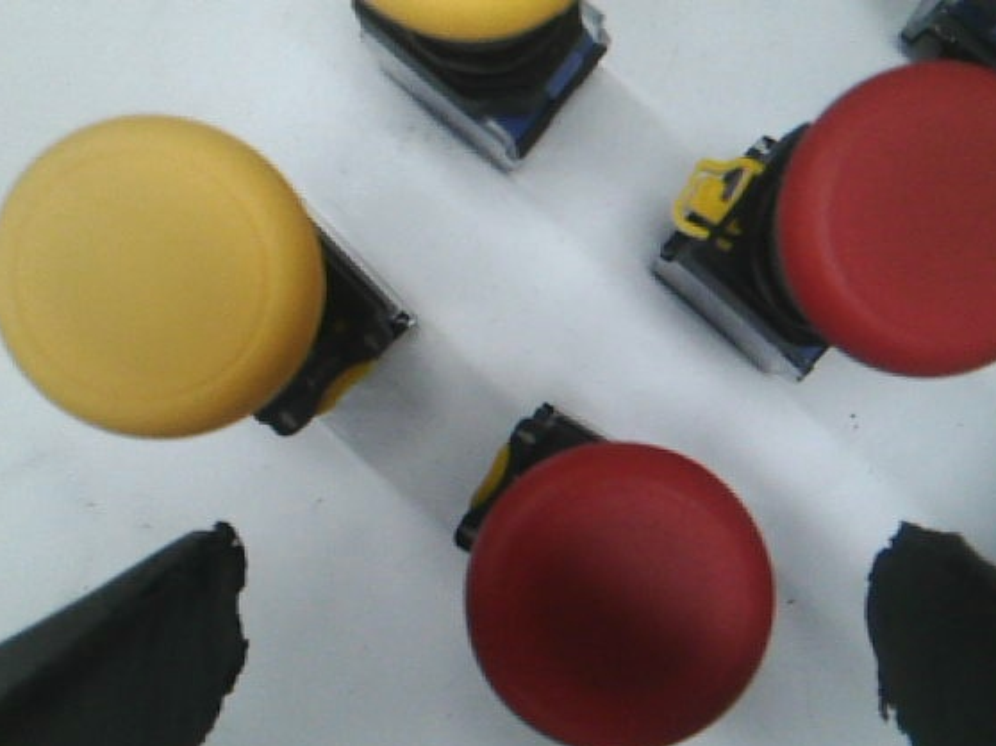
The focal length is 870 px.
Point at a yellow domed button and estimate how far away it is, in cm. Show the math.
Pixel: (161, 281)
Edges: (158, 116), (158, 434)
Size in the image = 434 − 116 = 318 px
Actual size ≈ 3.7 cm
Distance = focal length × actual size ÷ size in the image = 870 × 3.7 ÷ 318 = 10.1 cm
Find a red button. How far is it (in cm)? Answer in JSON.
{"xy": [934, 197], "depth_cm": 10.5}
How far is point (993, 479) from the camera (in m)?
0.184
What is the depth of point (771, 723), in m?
0.183
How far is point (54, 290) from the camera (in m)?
0.101
